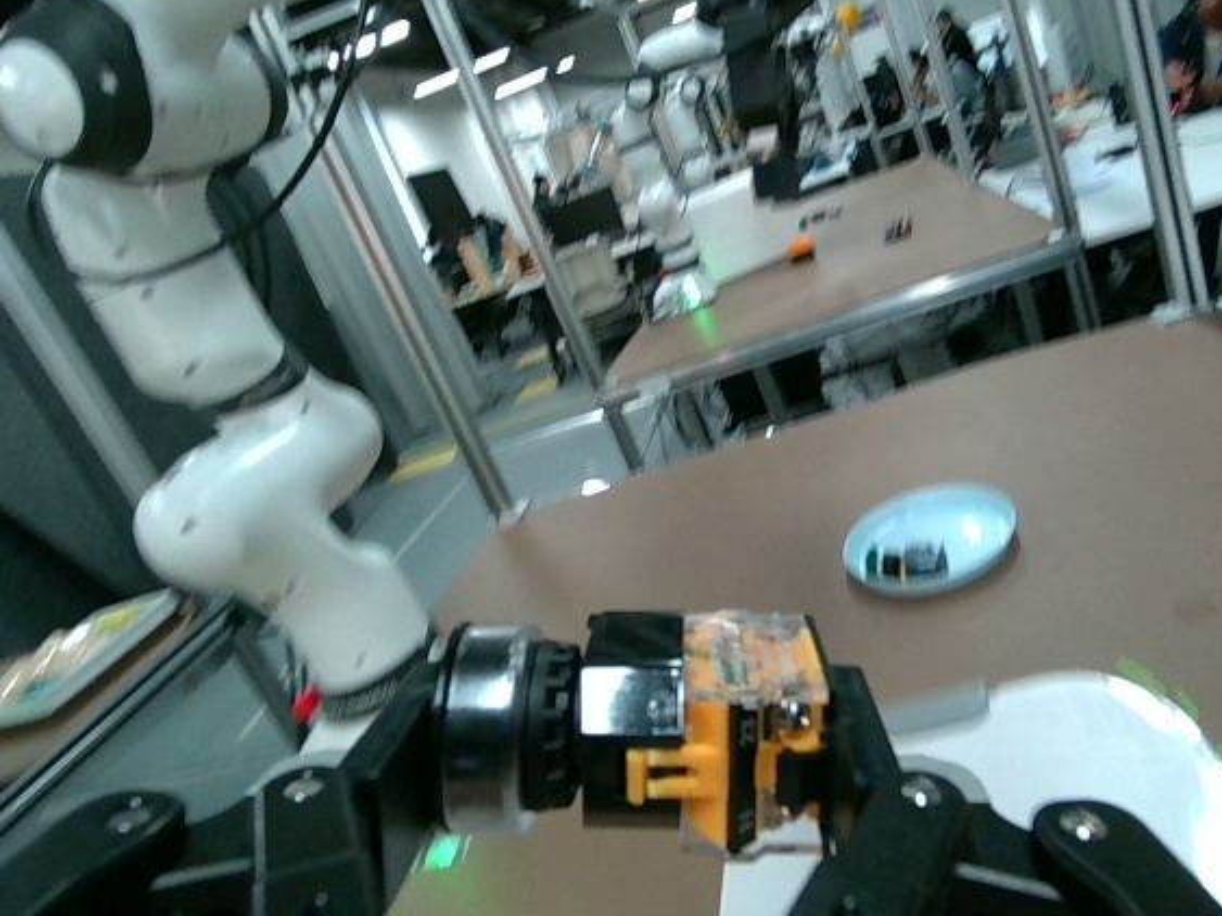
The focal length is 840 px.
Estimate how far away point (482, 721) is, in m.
0.13
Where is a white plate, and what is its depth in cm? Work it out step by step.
Position in the image: (966, 519)
Edge pixels: (846, 562), (1014, 520)
Span in pixels = √((1014 - 846)² + (562 - 520)²) = 173 px
Actual span ≈ 18.3 cm
Depth = focal length · actual span / span in pixels = 840 · 18.3 / 173 = 88.9 cm
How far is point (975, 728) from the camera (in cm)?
44.8
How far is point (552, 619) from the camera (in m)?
1.09
